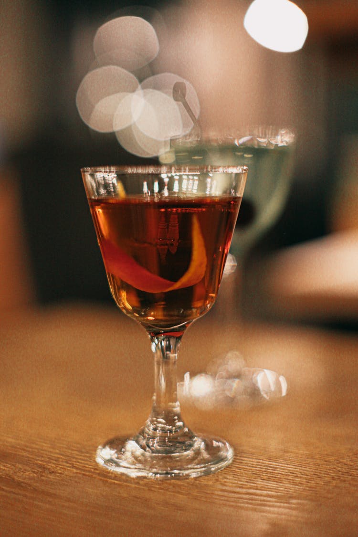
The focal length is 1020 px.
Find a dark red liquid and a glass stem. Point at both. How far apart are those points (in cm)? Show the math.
Dark red liquid: at (164, 254), depth: about 44.4 cm
Glass stem: at (165, 399), depth: about 45.8 cm
Offset across the image: about 6.5 cm
Depth offset = 45.8 - 44.4 = 1.4 cm
Distance = sqrt(offset across the image^2 + depth offset^2) = sqrt(6.5^2 + 1.4^2) = 6.6 cm
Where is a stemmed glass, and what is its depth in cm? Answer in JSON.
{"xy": [165, 290], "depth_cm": 44.6}
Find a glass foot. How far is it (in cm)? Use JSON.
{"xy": [163, 460], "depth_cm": 43.8}
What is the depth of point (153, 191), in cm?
43.6
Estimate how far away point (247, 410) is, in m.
0.514
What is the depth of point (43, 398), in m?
0.533
